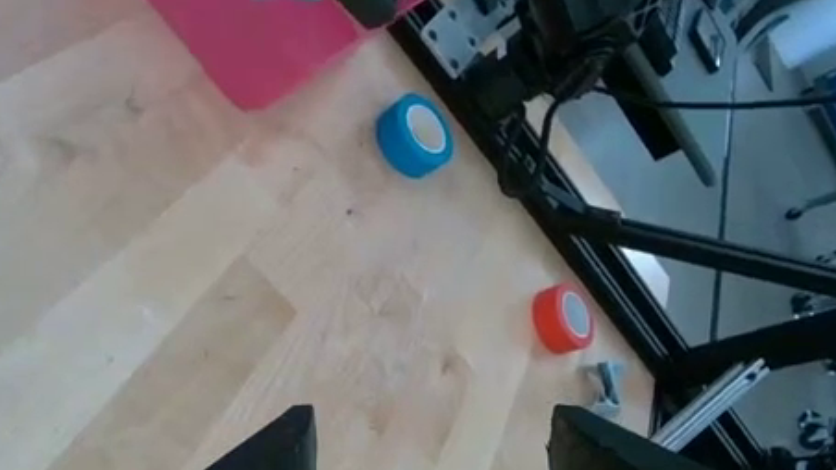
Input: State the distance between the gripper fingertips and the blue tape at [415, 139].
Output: 375 millimetres
